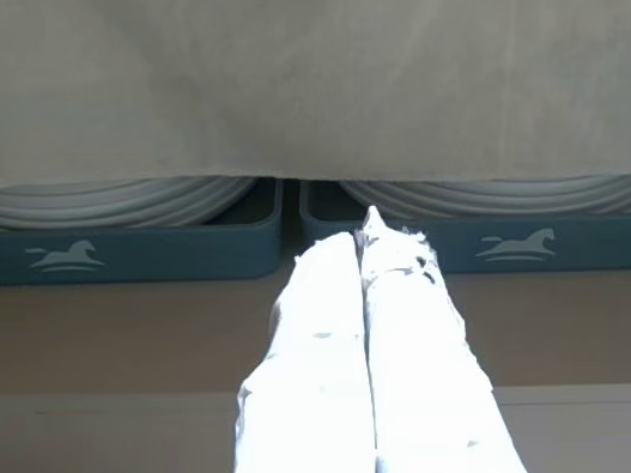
1. Can you tell how far pixel (510, 307) is from the camera? (Unit: centimetres)
43.4 cm.
2. distance from camera to pixel (155, 380)? (Unit: centimetres)
40.4 cm.
3. How far into the scene is pixel (462, 84), counting from the camera? (Unit: centimetres)
37.8 cm.
4. Along the viewing direction, how far away is pixel (232, 168)? (Unit: centimetres)
41.8 cm.
5. Pixel (331, 176) — depth? (Unit: centimetres)
41.8 cm.
6. Pixel (165, 141) — depth? (Unit: centimetres)
40.4 cm.
7. need distance pixel (331, 176) to pixel (155, 380)
(Unit: centimetres)
14.4 cm.
